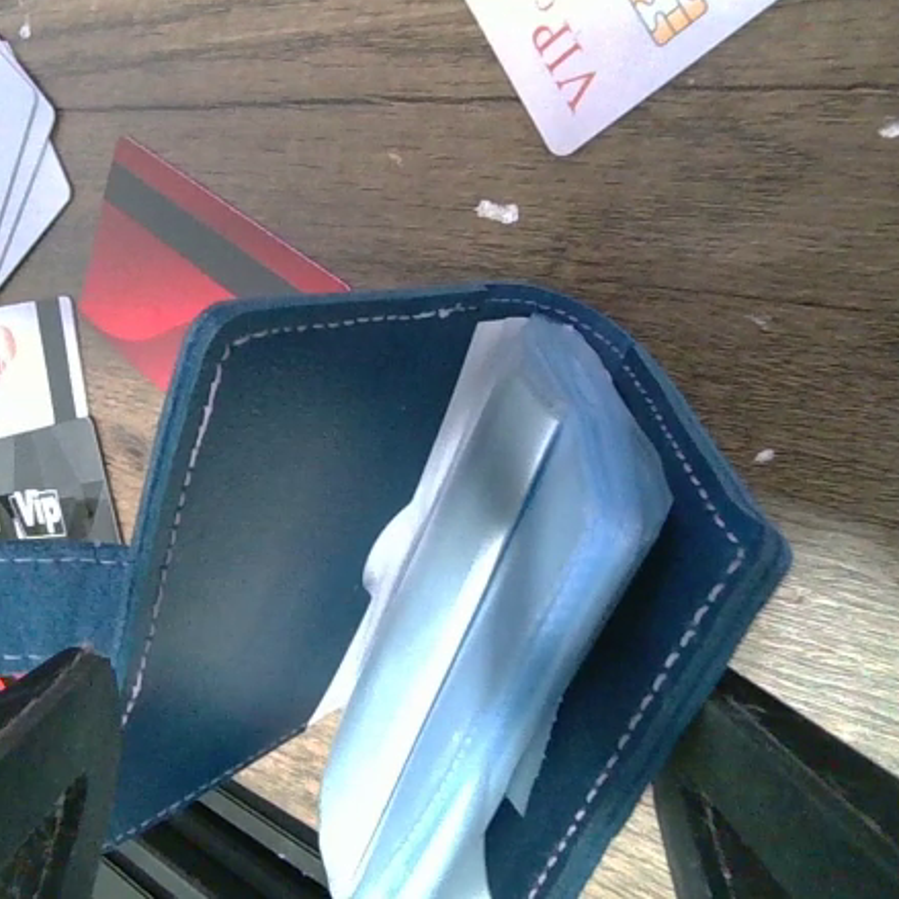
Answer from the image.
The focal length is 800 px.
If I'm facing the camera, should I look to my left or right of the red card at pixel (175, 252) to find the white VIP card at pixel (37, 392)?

right

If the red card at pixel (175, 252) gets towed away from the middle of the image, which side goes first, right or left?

left

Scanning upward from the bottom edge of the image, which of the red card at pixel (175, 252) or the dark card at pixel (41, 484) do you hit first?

the dark card

